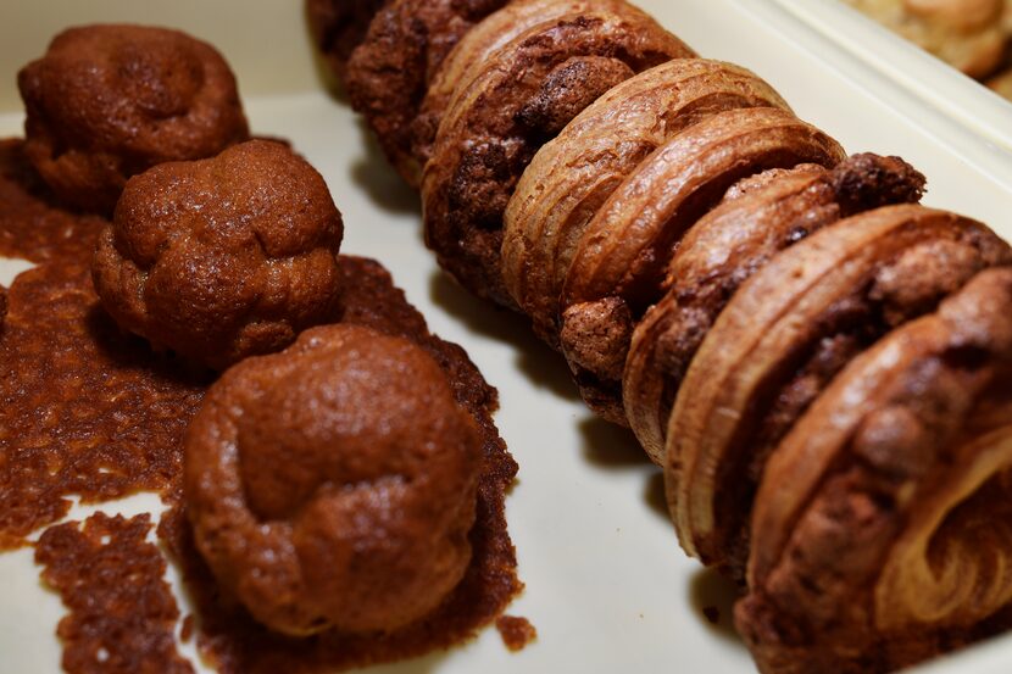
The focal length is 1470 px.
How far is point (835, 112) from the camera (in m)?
0.472
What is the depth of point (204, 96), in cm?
50.8
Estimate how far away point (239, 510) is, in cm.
36.2
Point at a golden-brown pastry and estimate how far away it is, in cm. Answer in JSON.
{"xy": [657, 232], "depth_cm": 38.7}
